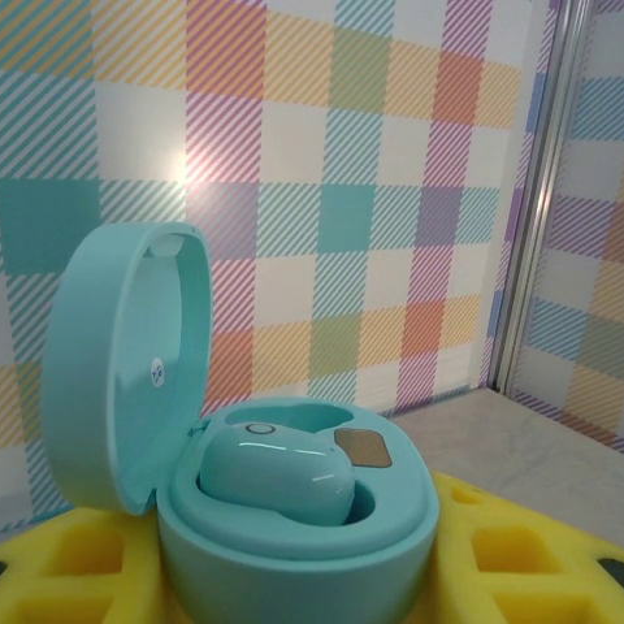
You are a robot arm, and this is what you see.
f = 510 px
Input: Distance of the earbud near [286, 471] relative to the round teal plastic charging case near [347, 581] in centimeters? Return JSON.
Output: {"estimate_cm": 1.4}
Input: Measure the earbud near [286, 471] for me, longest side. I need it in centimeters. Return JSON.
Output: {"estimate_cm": 2.0}
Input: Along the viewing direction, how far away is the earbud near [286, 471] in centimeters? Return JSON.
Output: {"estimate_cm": 6.2}
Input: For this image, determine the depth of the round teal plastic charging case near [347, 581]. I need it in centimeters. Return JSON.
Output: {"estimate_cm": 5.4}
